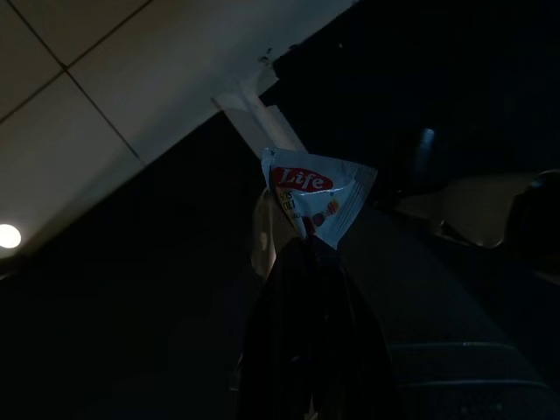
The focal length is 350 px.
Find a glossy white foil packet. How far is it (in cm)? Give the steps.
Pixel: (315, 197)
Edge pixels: (264, 177), (360, 210)
Apparent span = sqrt((360 - 264)^2 + (210 - 177)^2) = 102 px
True span: about 3.6 cm
Distance = focal length * true span / apparent span = 350 * 3.6 / 102 = 12.4 cm
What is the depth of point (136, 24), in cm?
47.1
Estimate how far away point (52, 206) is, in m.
0.516
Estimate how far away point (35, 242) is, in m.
0.526
